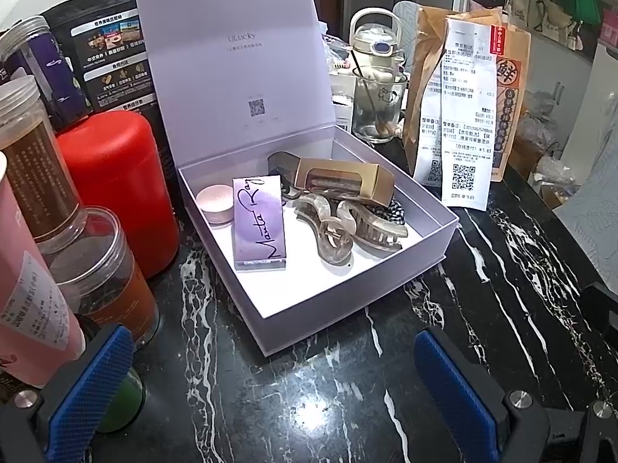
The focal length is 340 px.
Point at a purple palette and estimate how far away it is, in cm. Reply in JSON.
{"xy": [259, 229], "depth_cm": 33.8}
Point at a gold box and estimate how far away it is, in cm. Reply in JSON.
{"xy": [344, 180], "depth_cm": 34.3}
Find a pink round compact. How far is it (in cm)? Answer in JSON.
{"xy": [216, 207], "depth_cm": 37.6}
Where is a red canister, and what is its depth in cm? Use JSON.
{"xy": [114, 190], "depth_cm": 25.5}
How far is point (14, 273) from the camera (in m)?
0.122
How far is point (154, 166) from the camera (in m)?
0.284
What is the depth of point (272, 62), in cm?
38.0
